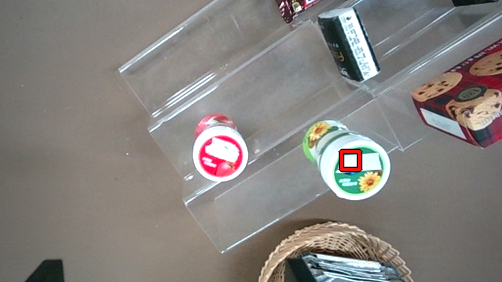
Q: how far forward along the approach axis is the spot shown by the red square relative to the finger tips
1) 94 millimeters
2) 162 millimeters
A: 2)
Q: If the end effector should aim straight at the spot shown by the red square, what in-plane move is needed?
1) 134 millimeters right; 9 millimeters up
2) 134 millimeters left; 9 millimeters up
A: 1)
